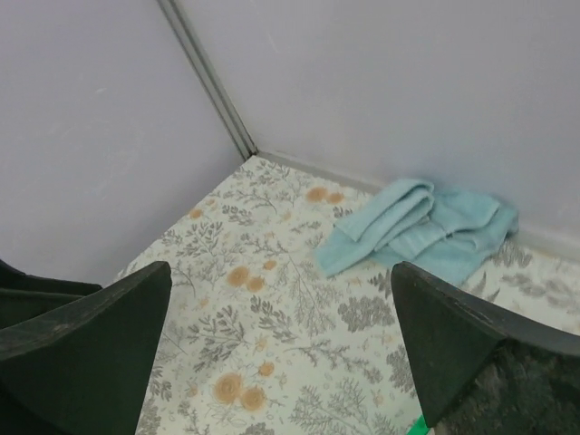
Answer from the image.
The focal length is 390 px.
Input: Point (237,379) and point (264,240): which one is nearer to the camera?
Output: point (237,379)
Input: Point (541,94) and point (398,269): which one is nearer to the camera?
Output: point (398,269)
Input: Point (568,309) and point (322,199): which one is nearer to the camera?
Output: point (568,309)
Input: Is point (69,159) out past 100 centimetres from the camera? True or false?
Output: False
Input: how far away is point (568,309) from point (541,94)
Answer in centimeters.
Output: 22.6
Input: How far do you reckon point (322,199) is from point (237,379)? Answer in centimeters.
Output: 32.5
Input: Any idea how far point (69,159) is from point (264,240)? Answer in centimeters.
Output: 37.2
